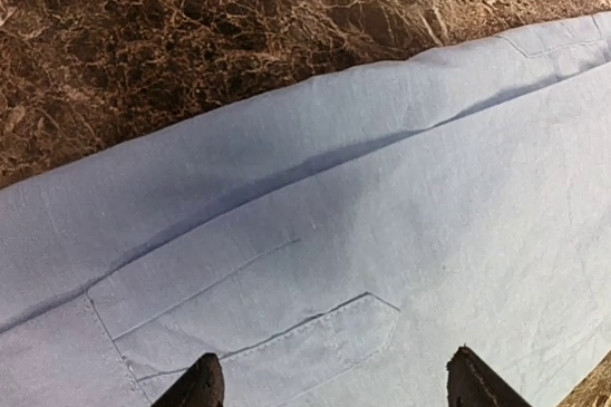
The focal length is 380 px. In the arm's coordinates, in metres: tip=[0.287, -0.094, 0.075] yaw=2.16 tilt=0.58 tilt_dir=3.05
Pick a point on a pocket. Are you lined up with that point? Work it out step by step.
Pocket: pixel (297, 361)
Spot straight below the gripper: (287, 315)
Offset right in the picture ≈ 0.003 m
Offset up in the picture ≈ -0.021 m
Picture right, in the arm's axes = (cos(yaw), sin(yaw)) = (cos(2.16), sin(2.16)) = (-0.556, 0.831)
Picture up, in the arm's axes = (-sin(yaw), cos(yaw)) = (-0.831, -0.556)
Move = offset right × picture right + offset up × picture up = 0.003 × (-0.556, 0.831) + (-0.021) × (-0.831, -0.556) = (0.016, 0.014) m
New position = tip + move = (0.287, -0.094) + (0.016, 0.014) = (0.303, -0.080) m
Length of the move = √(0.016² + 0.014²) = 0.021 m
Lined up (within 0.02 m)? 0.021 ≥ 0.02, so no
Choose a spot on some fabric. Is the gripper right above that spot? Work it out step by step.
Fabric: pixel (329, 231)
Spot straight below the gripper: (287, 315)
Offset right in the picture ≈ 0.018 m
Offset up in the picture ≈ 0.032 m
Picture right, in the arm's axes = (cos(yaw), sin(yaw)) = (cos(2.16), sin(2.16)) = (-0.556, 0.831)
Picture up, in the arm's axes = (-sin(yaw), cos(yaw)) = (-0.831, -0.556)
Move = offset right × picture right + offset up × picture up = 0.018 × (-0.556, 0.831) + 0.032 × (-0.831, -0.556) = (-0.037, -0.003) m
New position = tip + move = (0.287, -0.094) + (-0.037, -0.003) = (0.250, -0.097) m
Length of the move = √((-0.037)² + (-0.003)²) = 0.037 m
Lined up (within 0.02 m)? 0.037 ≥ 0.02, so no
